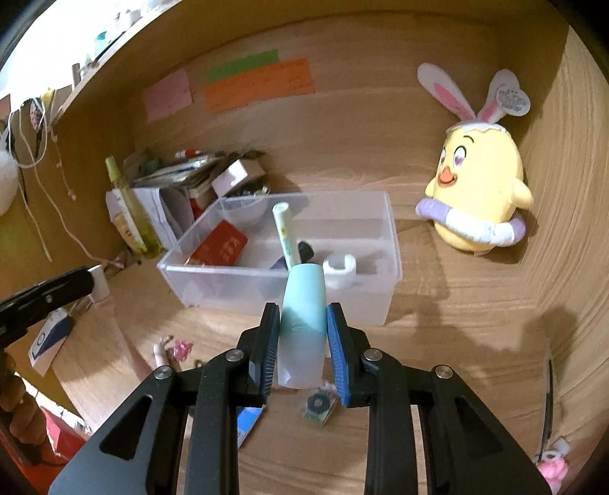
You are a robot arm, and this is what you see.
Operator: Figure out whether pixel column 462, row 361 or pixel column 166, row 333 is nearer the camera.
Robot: Pixel column 462, row 361
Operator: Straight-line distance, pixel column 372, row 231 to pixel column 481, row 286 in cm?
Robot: Around 17.6 cm
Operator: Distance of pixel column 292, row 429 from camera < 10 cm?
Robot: No
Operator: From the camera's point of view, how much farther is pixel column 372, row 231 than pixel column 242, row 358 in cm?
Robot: Around 25.5 cm
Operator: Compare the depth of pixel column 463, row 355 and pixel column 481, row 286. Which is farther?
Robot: Pixel column 481, row 286
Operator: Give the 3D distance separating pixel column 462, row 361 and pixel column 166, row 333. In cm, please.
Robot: Around 34.1 cm
